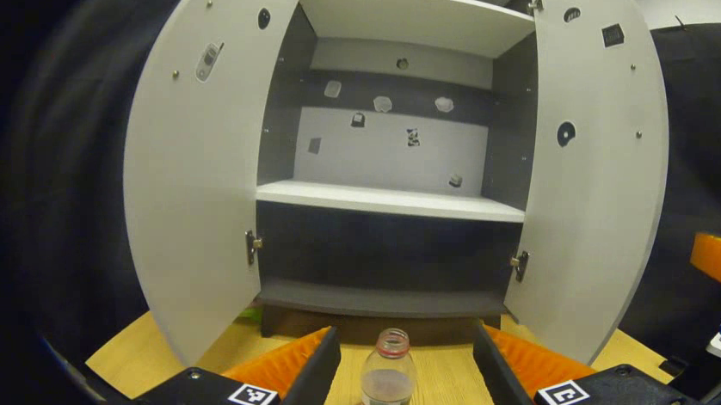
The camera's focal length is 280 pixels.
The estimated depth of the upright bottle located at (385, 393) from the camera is 24.7 cm.
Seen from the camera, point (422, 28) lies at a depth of 52.5 cm.
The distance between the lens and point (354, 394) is 34.1 cm.
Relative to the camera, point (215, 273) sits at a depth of 30.9 cm.
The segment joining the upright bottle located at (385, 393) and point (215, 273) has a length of 26.2 cm.
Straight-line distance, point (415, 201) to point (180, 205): 35.8 cm.
